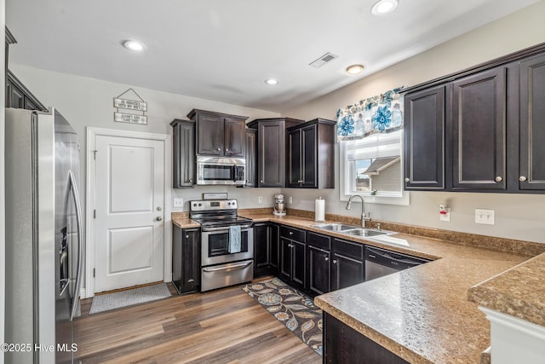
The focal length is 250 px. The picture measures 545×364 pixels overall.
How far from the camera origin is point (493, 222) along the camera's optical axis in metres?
2.08

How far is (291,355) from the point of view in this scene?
2.10m

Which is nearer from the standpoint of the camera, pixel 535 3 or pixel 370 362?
pixel 370 362

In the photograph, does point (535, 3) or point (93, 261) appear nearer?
point (535, 3)

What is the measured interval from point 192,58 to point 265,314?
2.86m

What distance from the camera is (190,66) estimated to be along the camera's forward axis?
2906mm

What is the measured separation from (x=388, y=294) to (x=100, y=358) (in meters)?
2.31

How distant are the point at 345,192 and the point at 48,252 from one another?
10.0 ft

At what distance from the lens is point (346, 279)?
2637 millimetres

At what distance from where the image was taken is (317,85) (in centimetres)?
348

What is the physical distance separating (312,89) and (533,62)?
2.39 m

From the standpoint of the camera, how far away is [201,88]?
11.7 feet

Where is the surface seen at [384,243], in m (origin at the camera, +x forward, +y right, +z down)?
(2.24, 0.99, 0.54)

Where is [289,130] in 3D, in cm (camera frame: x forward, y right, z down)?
(401, 26, -81)

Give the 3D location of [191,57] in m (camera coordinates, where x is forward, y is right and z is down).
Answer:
(2.71, -0.87, -1.33)

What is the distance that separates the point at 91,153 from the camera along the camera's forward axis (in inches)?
128

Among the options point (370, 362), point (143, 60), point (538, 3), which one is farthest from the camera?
point (143, 60)

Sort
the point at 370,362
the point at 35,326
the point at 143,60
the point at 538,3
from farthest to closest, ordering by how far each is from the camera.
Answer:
the point at 143,60 → the point at 538,3 → the point at 35,326 → the point at 370,362

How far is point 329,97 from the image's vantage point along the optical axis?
374 centimetres

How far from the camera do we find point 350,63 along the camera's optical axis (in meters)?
2.83

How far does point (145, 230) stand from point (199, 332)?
174 cm

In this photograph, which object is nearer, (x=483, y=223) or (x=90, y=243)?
(x=483, y=223)

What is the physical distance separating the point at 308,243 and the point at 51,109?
269 centimetres
